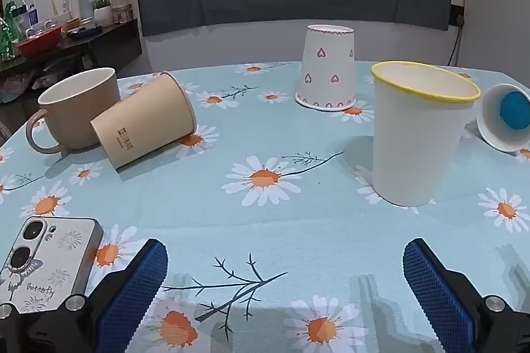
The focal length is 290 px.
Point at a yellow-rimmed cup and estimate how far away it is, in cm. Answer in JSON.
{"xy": [423, 103], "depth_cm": 15.0}
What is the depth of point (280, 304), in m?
0.14
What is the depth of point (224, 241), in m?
0.18
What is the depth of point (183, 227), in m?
0.19
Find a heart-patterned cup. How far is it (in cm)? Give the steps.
Location: (325, 86)
Edge pixels: (301, 67), (353, 67)
Span in the image = 353 - 301 = 52 px
Real span: about 5.9 cm
Distance from the camera = focal length * real span / span in the image = 290 * 5.9 / 52 = 32.9 cm
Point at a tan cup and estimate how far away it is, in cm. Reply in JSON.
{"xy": [74, 101], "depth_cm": 22.8}
